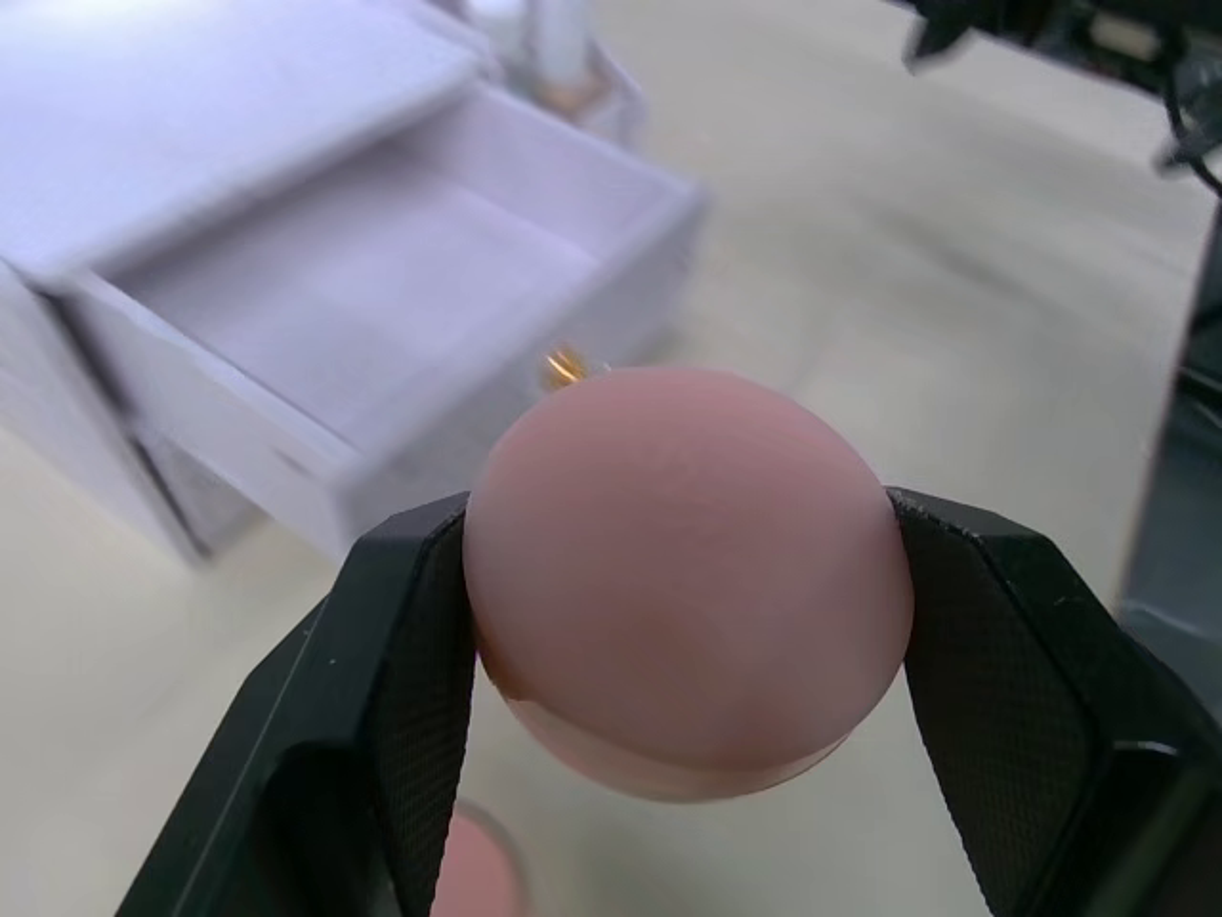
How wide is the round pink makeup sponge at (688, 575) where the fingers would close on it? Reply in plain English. About 51 mm.
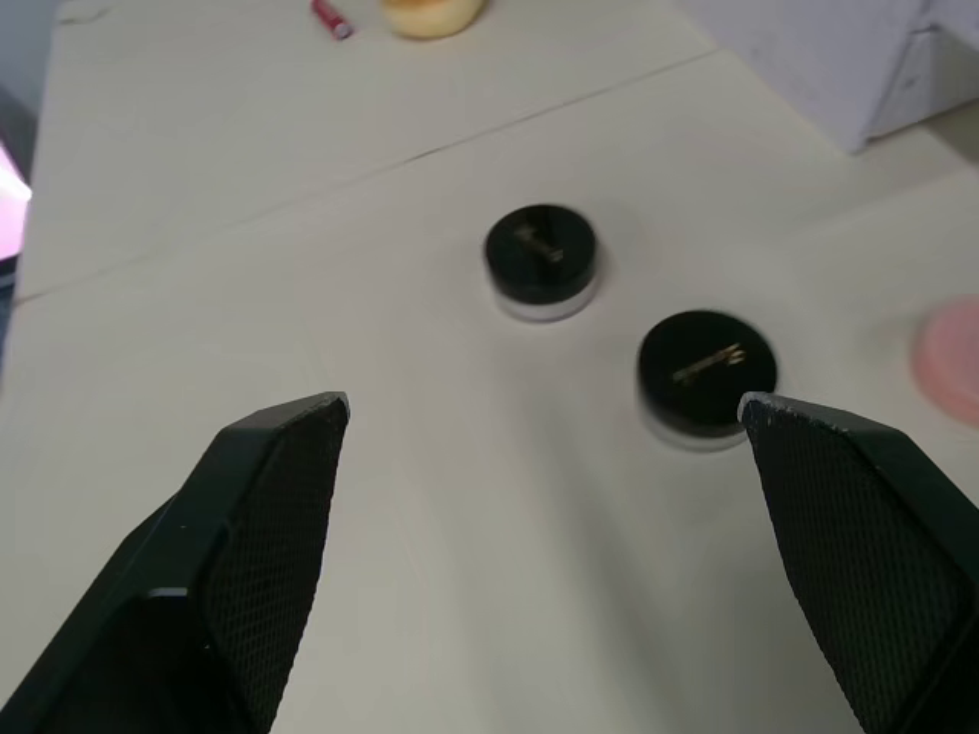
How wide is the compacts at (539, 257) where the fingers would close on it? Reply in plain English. About 50 mm.
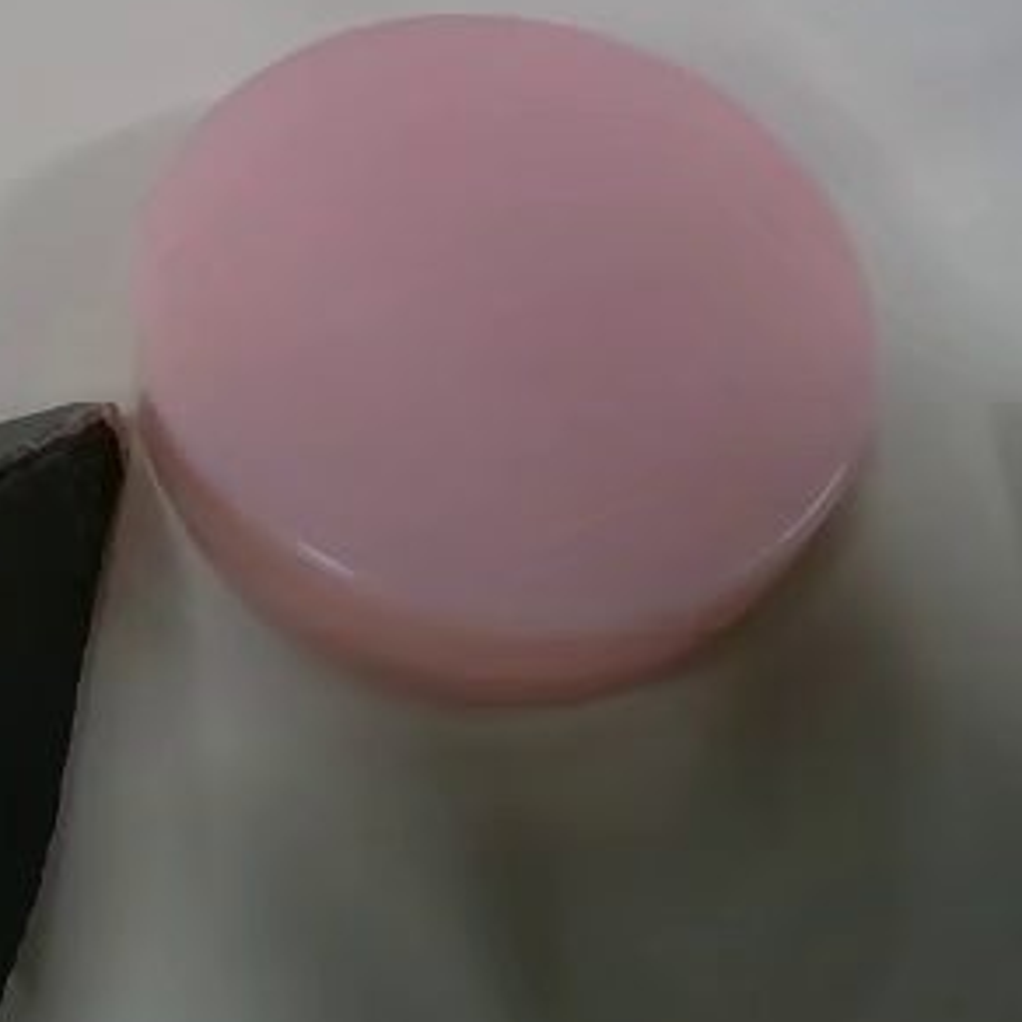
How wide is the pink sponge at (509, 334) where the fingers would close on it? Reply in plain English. About 51 mm.
